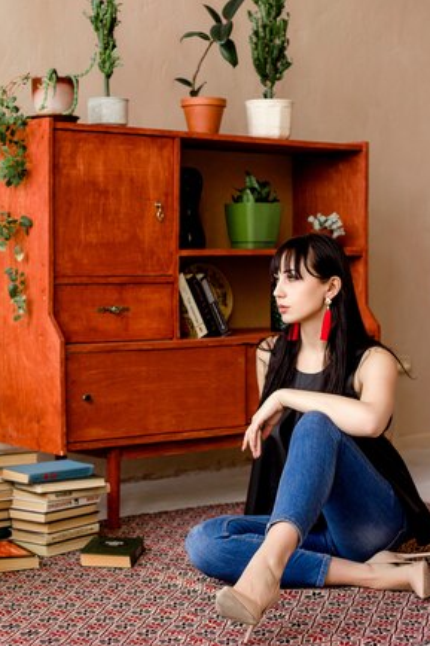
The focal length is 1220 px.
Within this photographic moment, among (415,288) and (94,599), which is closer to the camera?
(94,599)

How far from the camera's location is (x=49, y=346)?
400 centimetres

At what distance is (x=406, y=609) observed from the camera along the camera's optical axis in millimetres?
3110

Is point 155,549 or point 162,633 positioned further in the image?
point 155,549

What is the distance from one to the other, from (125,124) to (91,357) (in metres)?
0.83

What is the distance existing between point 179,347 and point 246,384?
34 cm

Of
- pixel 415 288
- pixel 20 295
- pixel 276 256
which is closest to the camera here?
pixel 276 256

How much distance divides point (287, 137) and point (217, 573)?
2.06m

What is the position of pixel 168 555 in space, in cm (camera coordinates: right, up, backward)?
(-14, -71, -373)

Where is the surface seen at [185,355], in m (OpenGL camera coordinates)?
(-0.10, -0.11, -4.30)

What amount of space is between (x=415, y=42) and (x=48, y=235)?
8.80 feet

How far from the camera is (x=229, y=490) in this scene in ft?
16.1

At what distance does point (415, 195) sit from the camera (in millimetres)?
5950

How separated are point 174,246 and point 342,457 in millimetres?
1456

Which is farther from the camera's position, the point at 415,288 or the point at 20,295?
the point at 415,288

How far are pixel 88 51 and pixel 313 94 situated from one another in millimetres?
1214

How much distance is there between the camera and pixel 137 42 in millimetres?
4853

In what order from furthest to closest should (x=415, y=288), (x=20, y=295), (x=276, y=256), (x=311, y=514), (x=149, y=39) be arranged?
(x=415, y=288)
(x=149, y=39)
(x=20, y=295)
(x=276, y=256)
(x=311, y=514)

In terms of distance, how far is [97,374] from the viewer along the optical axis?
13.4ft

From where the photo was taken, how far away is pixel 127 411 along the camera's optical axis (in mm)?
4146

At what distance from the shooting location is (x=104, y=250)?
4128mm

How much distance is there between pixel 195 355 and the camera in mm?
4326

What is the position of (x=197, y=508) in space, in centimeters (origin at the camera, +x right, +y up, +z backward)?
(-6, -67, -445)
